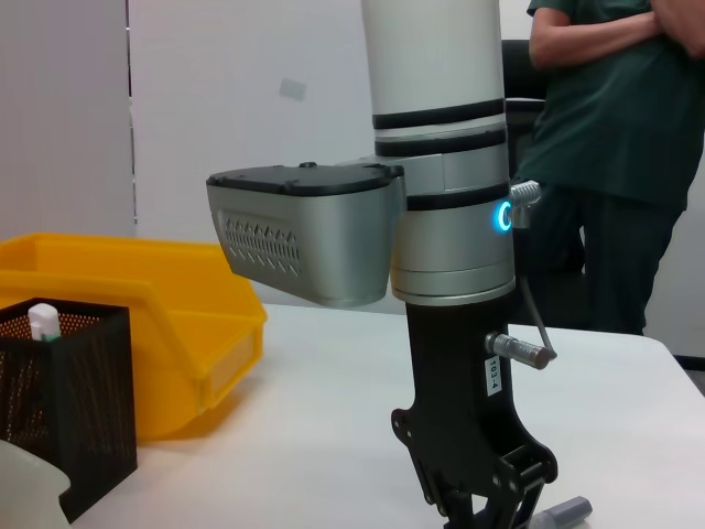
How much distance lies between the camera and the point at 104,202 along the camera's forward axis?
776 mm

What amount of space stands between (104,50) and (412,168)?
2.000 feet

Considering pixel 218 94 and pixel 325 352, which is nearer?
pixel 325 352

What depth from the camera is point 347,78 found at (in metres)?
0.787

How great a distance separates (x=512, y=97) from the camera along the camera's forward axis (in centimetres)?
226.9

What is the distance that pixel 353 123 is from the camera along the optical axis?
0.800m

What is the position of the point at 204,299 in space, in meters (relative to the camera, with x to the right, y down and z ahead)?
(-0.120, 0.028, 0.574)

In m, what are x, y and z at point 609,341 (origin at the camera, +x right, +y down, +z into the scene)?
(0.283, 0.079, 0.722)

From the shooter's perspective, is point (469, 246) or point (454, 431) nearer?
point (469, 246)

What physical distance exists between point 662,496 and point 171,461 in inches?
12.47

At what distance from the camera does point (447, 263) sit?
0.263 m

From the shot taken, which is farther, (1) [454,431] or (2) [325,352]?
(2) [325,352]

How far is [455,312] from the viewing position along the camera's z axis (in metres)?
0.277

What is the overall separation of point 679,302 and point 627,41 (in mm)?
1541

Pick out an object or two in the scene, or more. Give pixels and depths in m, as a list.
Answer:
- pen holder (61,407): 0.365 m

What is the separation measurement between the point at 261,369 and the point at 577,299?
1.634 metres

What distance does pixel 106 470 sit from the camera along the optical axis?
409mm

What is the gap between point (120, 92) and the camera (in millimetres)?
791
